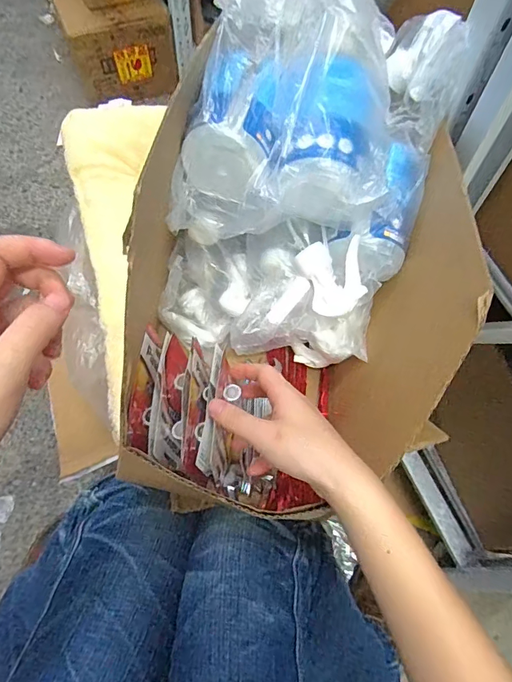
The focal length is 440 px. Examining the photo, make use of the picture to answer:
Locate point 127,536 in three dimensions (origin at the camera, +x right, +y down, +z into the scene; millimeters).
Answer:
(-122, 185, 416)

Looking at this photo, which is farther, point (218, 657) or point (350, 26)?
point (218, 657)

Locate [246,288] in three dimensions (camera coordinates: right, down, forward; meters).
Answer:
(-0.010, -0.053, 0.448)

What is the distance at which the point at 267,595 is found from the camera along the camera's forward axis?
39.9 centimetres

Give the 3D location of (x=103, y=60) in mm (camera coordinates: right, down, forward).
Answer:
(-417, -765, 1201)

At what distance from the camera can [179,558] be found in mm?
432

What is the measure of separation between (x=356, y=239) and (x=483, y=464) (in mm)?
483

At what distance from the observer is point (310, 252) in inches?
15.06

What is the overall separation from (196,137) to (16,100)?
1.344 meters

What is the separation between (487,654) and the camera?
24.3 cm

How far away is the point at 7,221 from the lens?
111.5cm

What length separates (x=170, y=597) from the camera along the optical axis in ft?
1.378

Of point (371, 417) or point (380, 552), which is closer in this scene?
point (380, 552)

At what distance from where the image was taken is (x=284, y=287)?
1.294ft

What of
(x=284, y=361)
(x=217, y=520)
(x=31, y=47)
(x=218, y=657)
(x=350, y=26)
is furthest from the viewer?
(x=31, y=47)

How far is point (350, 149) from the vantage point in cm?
34.3

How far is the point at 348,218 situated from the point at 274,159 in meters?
0.082

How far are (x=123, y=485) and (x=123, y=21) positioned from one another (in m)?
1.247

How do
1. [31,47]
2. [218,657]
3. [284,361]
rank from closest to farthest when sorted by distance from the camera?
[218,657] → [284,361] → [31,47]

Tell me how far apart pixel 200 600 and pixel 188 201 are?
1.182 ft

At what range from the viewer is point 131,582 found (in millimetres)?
395

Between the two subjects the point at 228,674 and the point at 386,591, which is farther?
the point at 228,674

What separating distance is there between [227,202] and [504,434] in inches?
20.94
